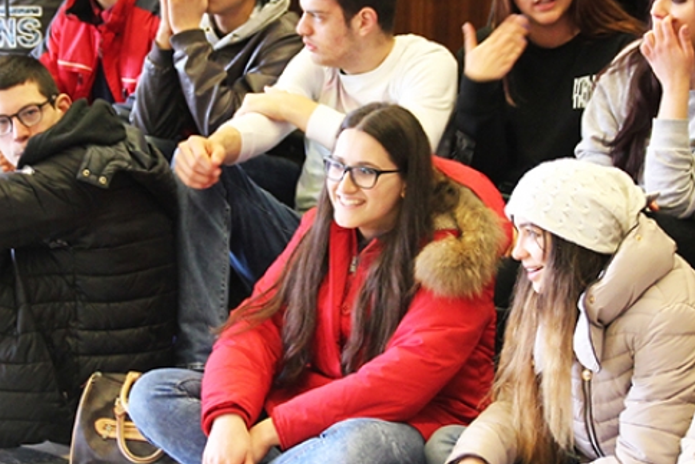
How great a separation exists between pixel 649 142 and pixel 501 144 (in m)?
0.48

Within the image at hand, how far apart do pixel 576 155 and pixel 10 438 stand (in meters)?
1.19

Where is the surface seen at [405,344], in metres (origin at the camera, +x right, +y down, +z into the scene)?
(0.09, 0.18, 2.85)

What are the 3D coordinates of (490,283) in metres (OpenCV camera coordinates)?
(0.23, 0.08, 2.88)

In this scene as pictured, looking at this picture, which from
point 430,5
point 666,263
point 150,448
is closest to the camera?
point 666,263

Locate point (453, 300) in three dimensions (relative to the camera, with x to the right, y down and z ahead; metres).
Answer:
(0.17, 0.11, 2.85)

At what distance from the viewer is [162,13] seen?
355 cm

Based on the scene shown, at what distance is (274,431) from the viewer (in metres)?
2.85

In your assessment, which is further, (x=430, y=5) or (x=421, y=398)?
(x=430, y=5)

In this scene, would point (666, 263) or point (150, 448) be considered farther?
point (150, 448)

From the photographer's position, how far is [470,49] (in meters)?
3.51

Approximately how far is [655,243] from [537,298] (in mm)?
198

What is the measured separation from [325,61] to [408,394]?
854 millimetres

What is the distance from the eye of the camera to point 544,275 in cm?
266

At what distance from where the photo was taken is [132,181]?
3.34 m

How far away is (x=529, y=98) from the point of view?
3.52 meters

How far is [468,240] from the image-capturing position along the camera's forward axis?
9.35ft

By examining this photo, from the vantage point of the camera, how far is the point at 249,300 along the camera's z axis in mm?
3022

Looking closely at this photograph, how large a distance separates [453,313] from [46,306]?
0.84 meters

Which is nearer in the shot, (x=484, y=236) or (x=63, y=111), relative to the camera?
(x=484, y=236)

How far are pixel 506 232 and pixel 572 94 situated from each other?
0.62m

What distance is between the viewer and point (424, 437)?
113 inches

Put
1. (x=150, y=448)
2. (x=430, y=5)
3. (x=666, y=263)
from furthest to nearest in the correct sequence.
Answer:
(x=430, y=5), (x=150, y=448), (x=666, y=263)
